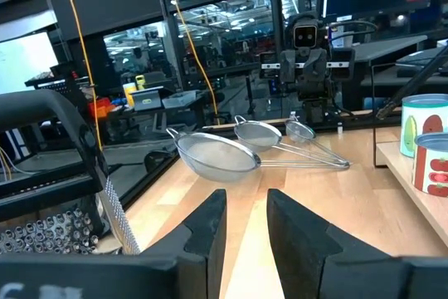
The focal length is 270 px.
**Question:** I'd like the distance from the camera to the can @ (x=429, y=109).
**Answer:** 0.369m

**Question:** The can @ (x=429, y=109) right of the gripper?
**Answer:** Yes

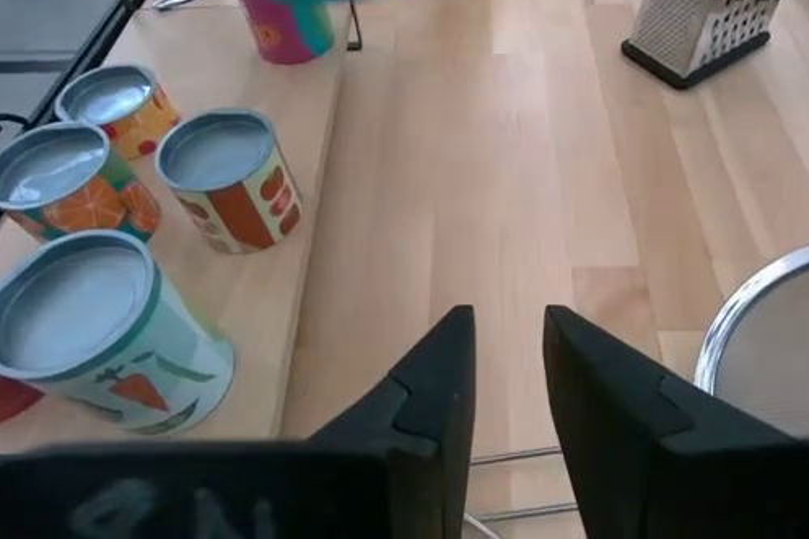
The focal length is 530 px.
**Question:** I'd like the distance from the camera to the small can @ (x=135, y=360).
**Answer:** 0.203m

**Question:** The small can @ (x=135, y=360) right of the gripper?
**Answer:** No

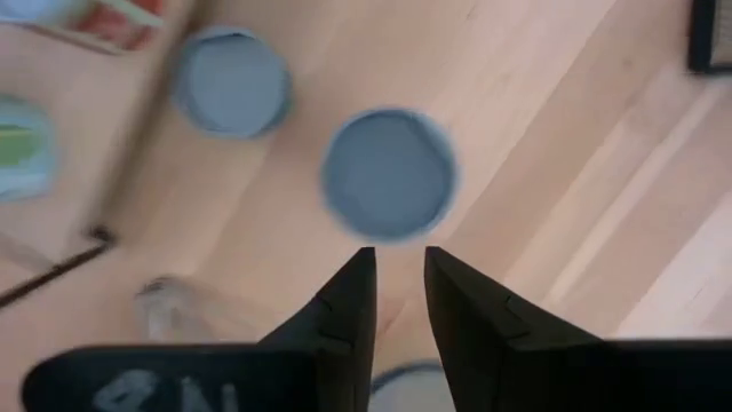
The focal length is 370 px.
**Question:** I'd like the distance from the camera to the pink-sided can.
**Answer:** 0.176m

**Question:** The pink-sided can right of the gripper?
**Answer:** No

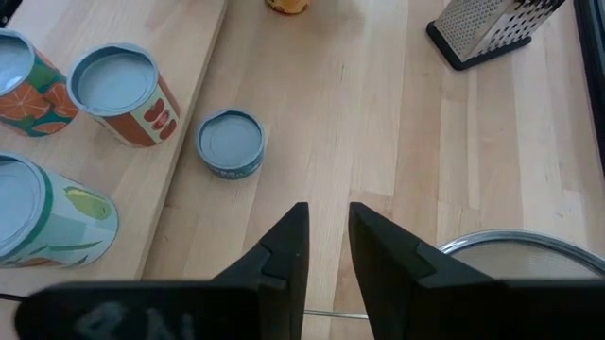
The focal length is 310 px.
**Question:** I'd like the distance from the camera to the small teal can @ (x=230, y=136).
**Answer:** 0.297m

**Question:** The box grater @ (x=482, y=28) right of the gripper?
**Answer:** Yes

